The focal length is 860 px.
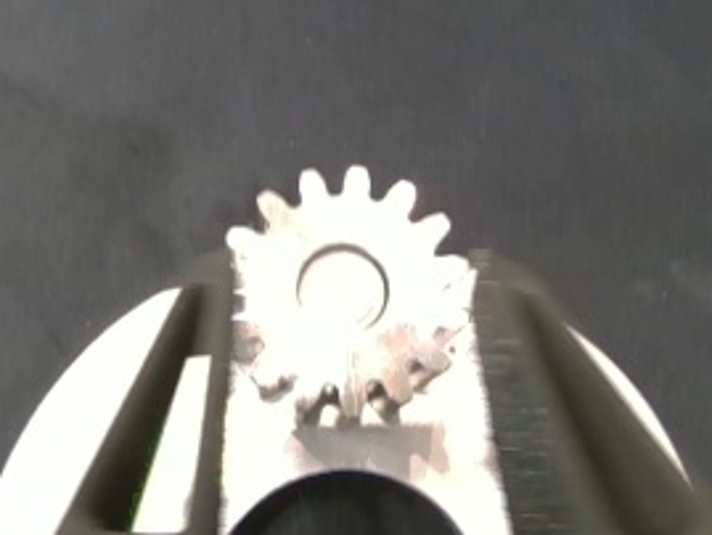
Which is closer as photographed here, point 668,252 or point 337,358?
point 337,358

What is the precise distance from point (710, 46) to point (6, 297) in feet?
0.546

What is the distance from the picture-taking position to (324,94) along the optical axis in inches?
7.60

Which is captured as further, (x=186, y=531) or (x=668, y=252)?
(x=668, y=252)

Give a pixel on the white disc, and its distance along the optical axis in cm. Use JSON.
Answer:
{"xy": [30, 496], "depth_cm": 15.9}

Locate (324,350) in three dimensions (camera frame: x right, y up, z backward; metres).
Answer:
(-0.005, -0.012, -0.123)

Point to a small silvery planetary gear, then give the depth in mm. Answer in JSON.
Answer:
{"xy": [345, 329], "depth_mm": 124}

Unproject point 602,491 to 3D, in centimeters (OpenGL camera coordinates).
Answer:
(2.4, -2.2, -8.7)

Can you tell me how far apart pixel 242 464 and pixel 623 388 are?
0.079 meters

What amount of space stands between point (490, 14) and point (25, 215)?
0.114m

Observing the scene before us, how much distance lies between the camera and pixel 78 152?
18.4 centimetres

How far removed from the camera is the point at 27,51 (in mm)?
189

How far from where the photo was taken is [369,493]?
171mm

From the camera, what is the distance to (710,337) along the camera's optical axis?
0.187 metres

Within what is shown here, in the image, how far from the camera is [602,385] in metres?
0.099

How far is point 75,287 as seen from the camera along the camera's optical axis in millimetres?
176

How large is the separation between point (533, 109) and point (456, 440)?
0.252 ft

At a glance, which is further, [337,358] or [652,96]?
[652,96]

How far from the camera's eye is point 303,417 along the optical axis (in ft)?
0.413
